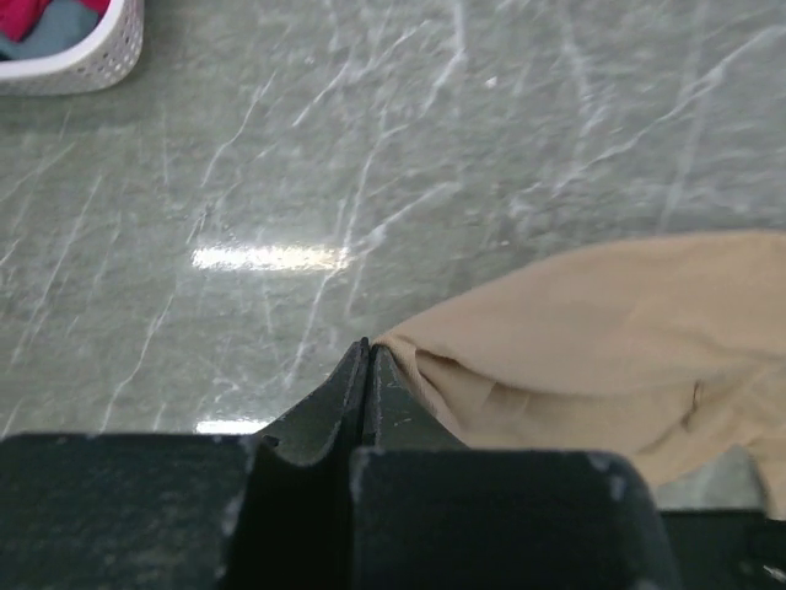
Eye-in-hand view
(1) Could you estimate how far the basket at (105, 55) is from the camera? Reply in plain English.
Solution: Its depth is about 39.2 cm.
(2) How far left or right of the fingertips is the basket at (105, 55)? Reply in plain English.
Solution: About 23.4 cm to the left.
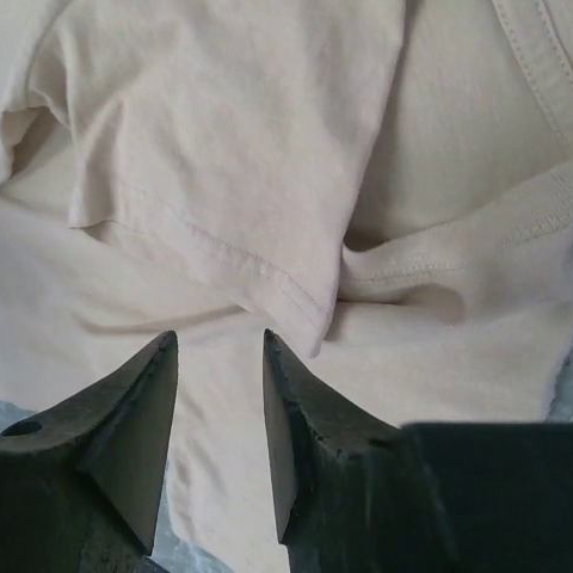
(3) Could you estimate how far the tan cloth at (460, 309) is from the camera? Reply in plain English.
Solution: Its depth is about 18.0 cm.
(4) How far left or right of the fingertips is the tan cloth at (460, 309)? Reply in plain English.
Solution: About 9.2 cm to the right.
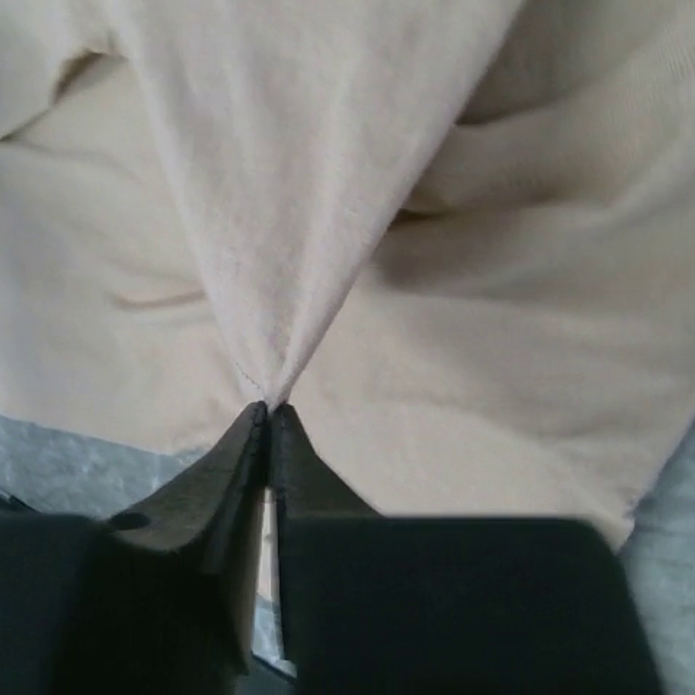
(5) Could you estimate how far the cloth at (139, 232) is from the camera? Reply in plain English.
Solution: Its depth is about 29.3 cm.
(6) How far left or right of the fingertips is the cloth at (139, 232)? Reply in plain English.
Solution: About 7.4 cm to the left.
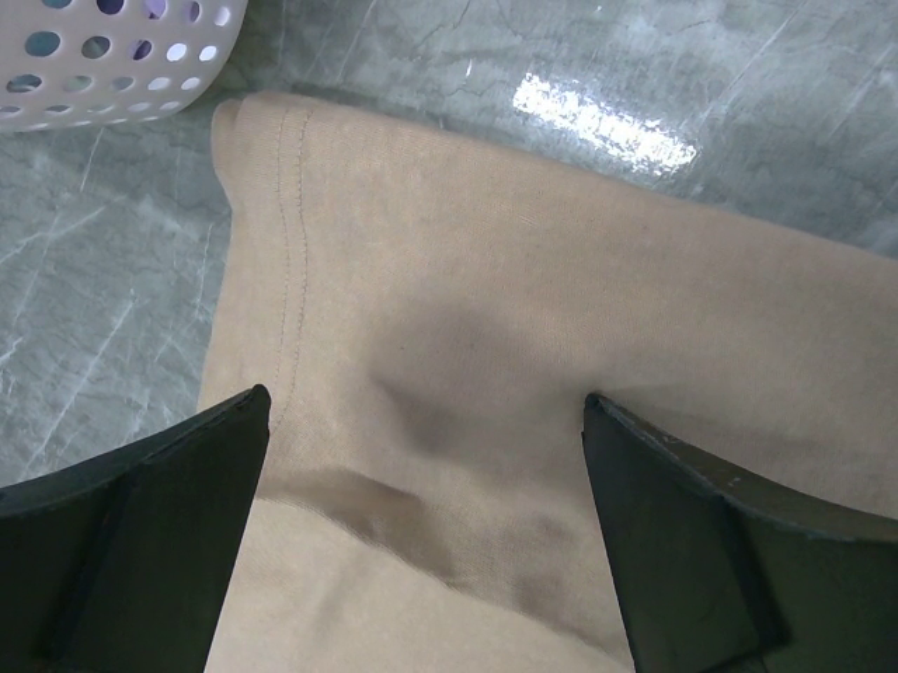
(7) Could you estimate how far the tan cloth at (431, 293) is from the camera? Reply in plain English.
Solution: Its depth is about 16.2 cm.
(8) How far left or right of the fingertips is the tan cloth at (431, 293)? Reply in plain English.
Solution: About 0.1 cm to the right.
